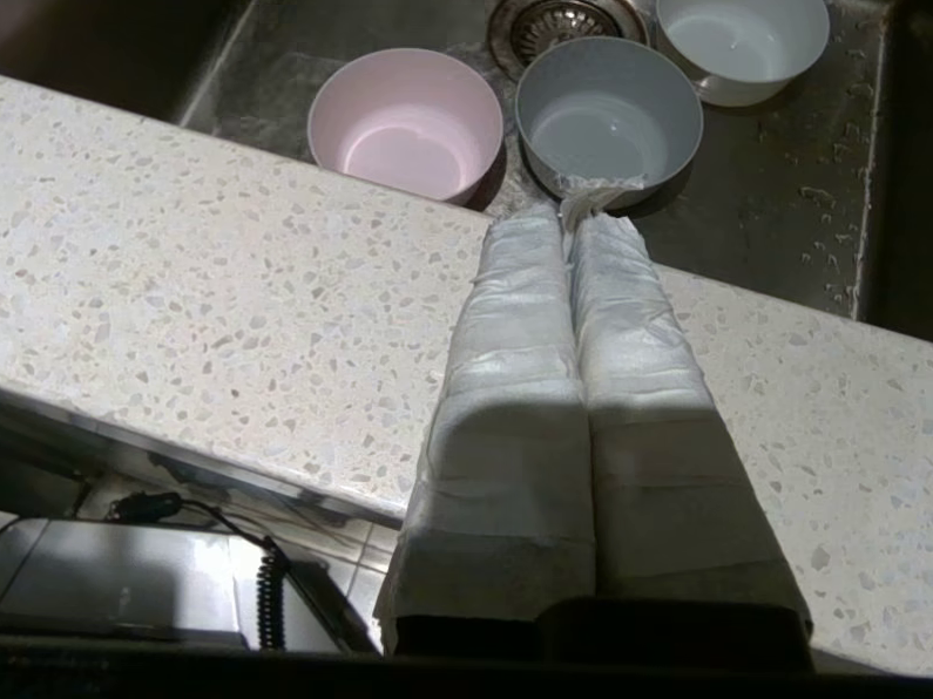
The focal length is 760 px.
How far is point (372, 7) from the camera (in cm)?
56.5
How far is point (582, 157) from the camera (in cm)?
51.1
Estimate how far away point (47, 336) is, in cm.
23.1
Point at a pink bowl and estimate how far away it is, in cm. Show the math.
Pixel: (405, 124)
Endpoints: (316, 93), (501, 143)
Apparent size = √((501 − 316)² + (143 − 93)²) = 192 px
Real size ≈ 12.6 cm
Distance from the camera = focal length × real size ÷ apparent size = 760 × 12.6 ÷ 192 = 49.9 cm
